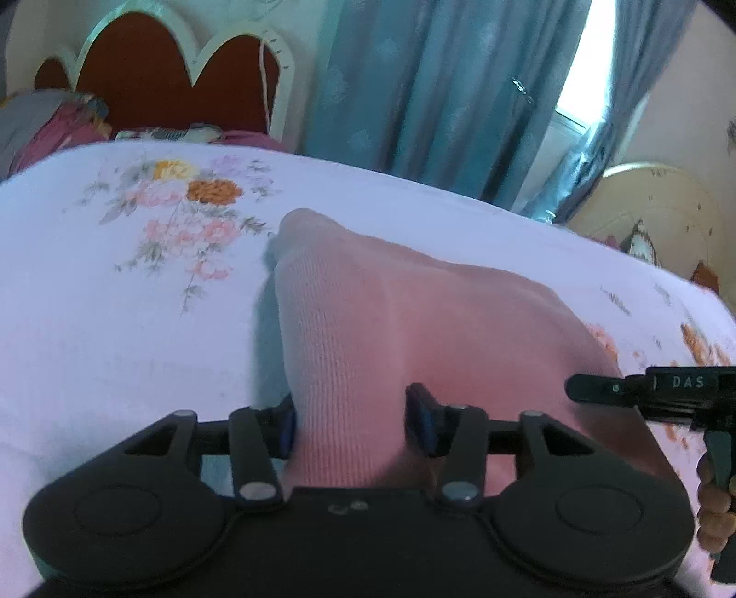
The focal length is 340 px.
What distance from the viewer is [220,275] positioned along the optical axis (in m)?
0.227

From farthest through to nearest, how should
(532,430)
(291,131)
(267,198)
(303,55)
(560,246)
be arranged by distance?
(291,131)
(303,55)
(560,246)
(267,198)
(532,430)

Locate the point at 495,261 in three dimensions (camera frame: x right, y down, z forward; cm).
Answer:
(14.5, -5.3, 34.8)

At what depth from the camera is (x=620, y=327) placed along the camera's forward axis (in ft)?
1.079

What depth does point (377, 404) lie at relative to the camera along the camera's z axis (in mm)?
122

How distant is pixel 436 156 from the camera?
1201 mm

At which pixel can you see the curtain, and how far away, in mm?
[414, 92], 1038 mm

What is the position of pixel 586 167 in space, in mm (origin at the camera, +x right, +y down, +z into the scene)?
(957, -606, 1135)

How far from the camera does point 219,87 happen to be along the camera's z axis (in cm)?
101.2

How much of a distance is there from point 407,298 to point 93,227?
0.884 ft

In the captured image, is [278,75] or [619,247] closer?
[278,75]

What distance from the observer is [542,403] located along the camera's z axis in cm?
18.6

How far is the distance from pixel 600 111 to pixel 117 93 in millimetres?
2016

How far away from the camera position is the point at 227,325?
0.643 ft

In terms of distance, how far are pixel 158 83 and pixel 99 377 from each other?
1401mm

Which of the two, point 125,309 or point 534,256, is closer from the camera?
point 125,309

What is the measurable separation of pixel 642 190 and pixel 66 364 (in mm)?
1991

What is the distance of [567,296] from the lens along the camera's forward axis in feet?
1.112

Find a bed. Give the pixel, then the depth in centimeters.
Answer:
(115,345), 15.8 centimeters
